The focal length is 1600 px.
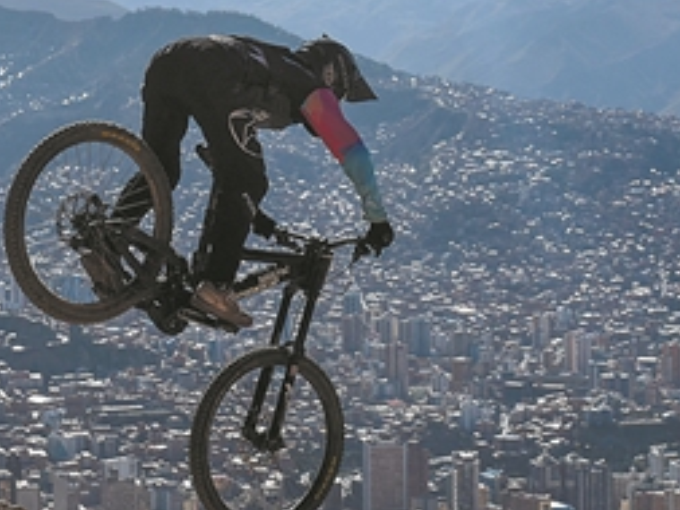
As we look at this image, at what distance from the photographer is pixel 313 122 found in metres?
10.8

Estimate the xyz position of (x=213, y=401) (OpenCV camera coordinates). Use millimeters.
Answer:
(-873, 1019, 11427)

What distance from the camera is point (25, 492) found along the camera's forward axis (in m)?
43.5

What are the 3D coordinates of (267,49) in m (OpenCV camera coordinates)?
(-0.49, -1.40, 10.89)

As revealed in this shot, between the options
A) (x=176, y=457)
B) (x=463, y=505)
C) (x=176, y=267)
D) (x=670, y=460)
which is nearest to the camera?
(x=176, y=267)

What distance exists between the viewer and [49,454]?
180 feet

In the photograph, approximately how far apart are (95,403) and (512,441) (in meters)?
18.1

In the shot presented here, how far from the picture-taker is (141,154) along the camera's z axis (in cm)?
1088

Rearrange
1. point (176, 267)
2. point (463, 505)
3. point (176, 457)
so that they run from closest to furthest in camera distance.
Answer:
point (176, 267), point (463, 505), point (176, 457)

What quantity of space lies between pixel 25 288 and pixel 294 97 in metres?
2.20

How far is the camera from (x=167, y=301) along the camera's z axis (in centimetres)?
1078

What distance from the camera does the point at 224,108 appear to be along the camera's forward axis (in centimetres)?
1061

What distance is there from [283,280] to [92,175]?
5.09ft

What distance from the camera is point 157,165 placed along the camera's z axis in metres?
10.9

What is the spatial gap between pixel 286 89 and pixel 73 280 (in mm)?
3578

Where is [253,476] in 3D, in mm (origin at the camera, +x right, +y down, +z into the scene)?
(-634, 1661, 12289)

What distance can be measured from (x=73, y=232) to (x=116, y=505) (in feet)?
92.8

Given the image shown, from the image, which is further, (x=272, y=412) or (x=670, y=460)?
(x=670, y=460)

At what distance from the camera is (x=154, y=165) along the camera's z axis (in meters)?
10.9

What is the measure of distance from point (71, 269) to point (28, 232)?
1770 millimetres

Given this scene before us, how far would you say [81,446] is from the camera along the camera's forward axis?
2250 inches

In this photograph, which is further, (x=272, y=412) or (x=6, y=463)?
(x=6, y=463)

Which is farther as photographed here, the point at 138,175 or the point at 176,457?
the point at 176,457
